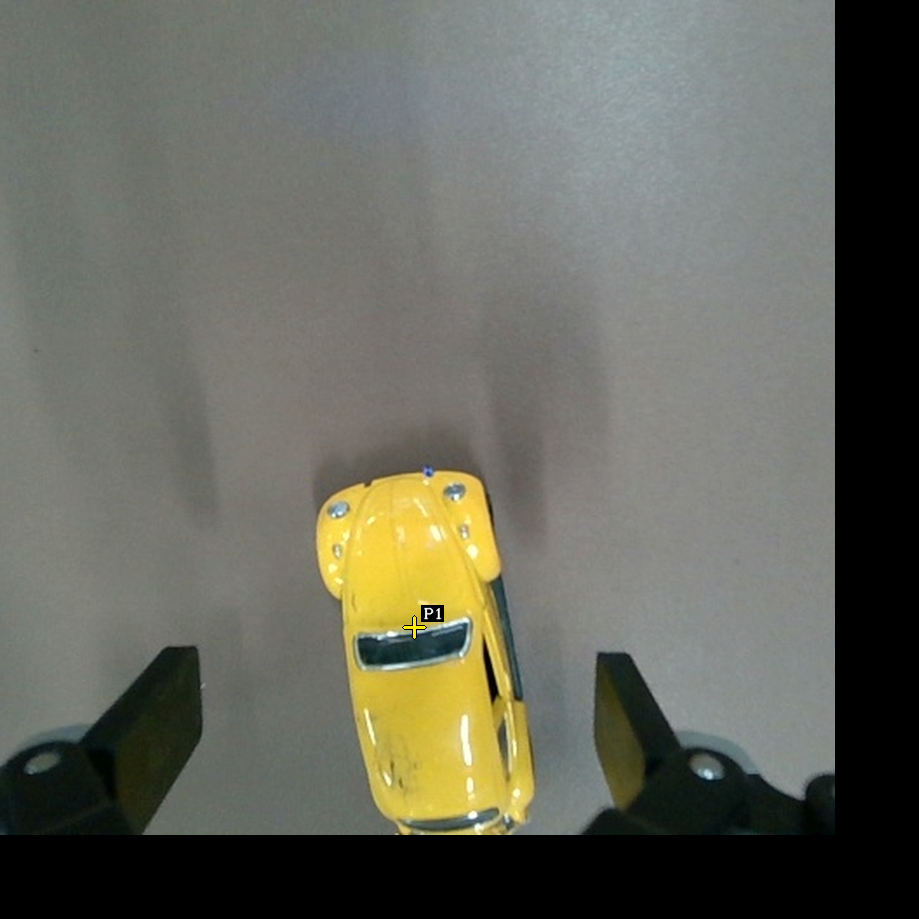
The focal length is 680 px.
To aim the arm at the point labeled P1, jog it 0.3 cm right and 0.9 cm up.
